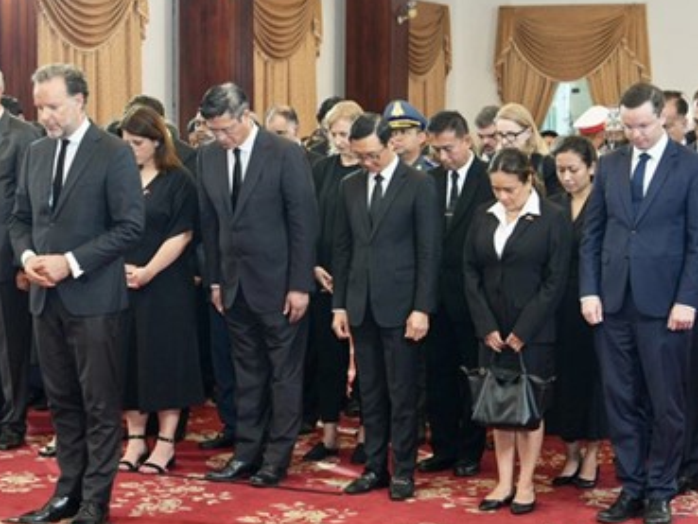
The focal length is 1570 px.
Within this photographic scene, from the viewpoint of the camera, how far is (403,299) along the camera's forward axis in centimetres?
588

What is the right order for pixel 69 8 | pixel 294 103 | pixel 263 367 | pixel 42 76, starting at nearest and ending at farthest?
pixel 42 76
pixel 263 367
pixel 69 8
pixel 294 103

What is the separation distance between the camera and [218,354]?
7163 millimetres

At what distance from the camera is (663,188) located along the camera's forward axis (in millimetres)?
5441

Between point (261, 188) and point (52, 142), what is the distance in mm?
987

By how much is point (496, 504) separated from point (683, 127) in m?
2.26

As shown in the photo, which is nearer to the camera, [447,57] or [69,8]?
[69,8]

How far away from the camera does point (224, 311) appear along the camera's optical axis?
622cm

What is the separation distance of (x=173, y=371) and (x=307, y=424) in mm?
1153

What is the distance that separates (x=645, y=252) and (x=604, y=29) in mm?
11556

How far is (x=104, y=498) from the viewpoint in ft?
17.7

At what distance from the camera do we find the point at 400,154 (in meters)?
6.23

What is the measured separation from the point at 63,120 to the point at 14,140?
1.55 meters

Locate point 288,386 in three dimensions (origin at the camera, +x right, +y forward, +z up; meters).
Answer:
(-0.24, 6.19, -0.49)

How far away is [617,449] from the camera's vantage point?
18.6ft

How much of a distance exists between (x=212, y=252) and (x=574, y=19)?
11255 millimetres

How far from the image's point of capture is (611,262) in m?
5.52

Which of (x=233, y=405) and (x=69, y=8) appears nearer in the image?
(x=233, y=405)

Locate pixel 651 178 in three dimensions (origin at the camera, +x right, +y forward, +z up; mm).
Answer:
(1050, 5475, 289)

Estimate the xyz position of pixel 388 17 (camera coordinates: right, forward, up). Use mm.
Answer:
(384, 15188, 2359)

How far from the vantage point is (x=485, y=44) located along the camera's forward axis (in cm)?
1740

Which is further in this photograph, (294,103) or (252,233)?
(294,103)

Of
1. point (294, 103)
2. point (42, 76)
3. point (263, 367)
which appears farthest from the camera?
point (294, 103)
